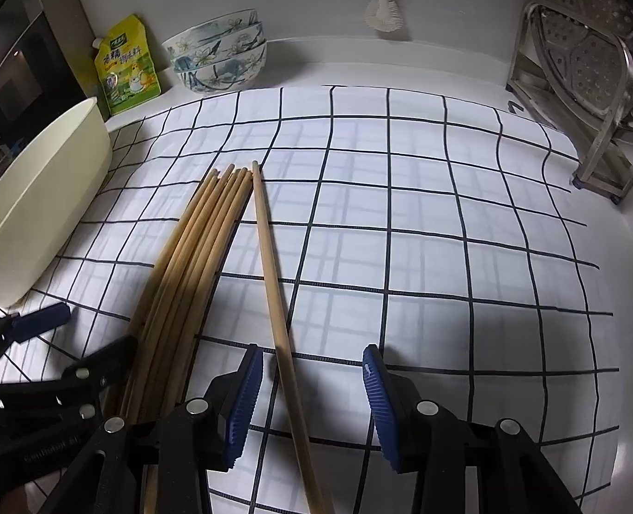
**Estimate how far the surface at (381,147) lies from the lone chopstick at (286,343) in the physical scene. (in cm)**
From the lone chopstick at (286,343) to the surface at (381,147) it is 16.5cm.

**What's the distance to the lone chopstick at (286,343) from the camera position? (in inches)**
Relative to the camera, the lone chopstick at (286,343) sits at a depth of 5.2in.

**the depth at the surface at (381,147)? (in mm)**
The surface at (381,147) sits 210mm from the camera.

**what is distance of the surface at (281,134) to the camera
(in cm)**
The surface at (281,134) is at a depth of 23.0cm.

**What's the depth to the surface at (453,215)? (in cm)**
The camera is separated from the surface at (453,215) by 16.7cm.

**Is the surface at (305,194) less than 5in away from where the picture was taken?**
no

